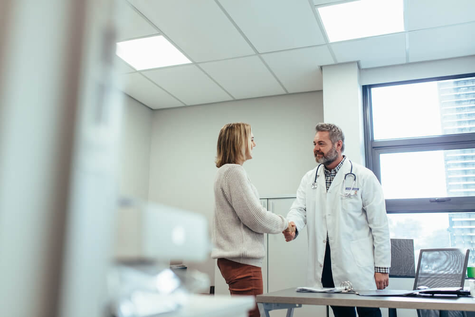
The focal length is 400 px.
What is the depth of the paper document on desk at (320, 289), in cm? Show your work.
Opposite edges: (296, 289), (345, 290)
Real size ≈ 20.0 cm
Size in pixels = √((345 - 296)² + (290 - 289)²) = 49 px
Distance = focal length × real size / size in pixels = 400 × 20.0 / 49 = 163.3 cm
